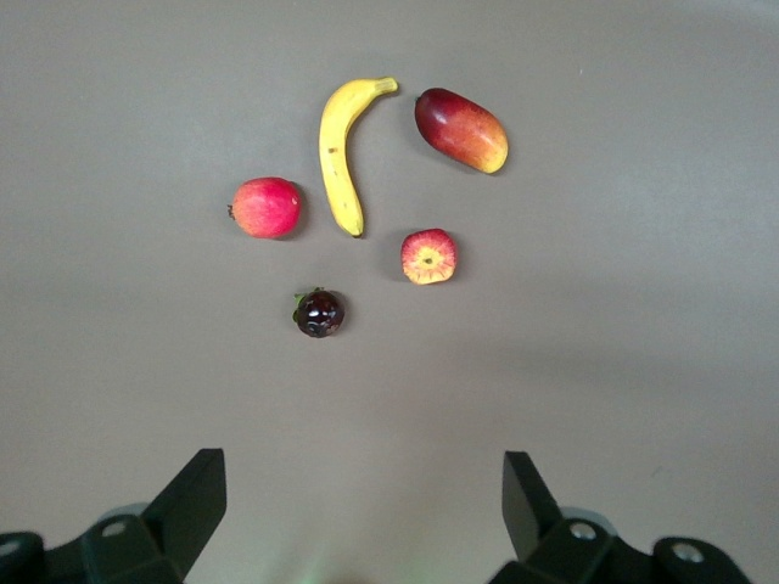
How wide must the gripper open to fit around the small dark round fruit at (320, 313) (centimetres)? 6.0 centimetres
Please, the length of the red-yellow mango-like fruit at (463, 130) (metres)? 0.119 metres
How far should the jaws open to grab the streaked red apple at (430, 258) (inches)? 2.6 inches
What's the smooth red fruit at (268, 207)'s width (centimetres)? 8.0 centimetres
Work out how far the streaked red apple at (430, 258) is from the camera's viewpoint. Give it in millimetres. 545 millimetres
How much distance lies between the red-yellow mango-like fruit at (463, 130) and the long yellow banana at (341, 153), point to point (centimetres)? 14.5 centimetres
